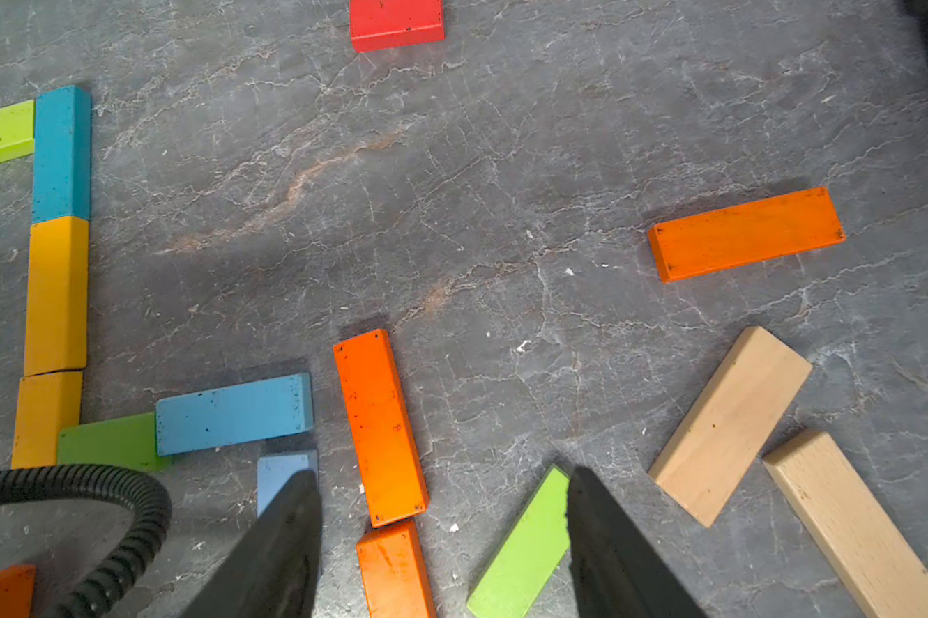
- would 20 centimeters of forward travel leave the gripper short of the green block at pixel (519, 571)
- No
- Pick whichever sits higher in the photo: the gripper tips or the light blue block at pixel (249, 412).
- The light blue block at pixel (249, 412)
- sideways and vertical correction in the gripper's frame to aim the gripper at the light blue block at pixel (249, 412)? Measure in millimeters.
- Left 110 millimeters, down 107 millimeters
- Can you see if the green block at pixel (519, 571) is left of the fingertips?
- No
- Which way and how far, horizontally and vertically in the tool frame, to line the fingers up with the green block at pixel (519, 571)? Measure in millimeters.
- Right 35 millimeters, down 149 millimeters
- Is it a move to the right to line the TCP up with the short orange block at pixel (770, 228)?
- Yes
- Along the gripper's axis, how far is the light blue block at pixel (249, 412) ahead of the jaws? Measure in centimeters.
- About 12.8 centimeters
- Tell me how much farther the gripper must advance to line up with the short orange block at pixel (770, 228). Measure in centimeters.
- About 15.9 centimeters
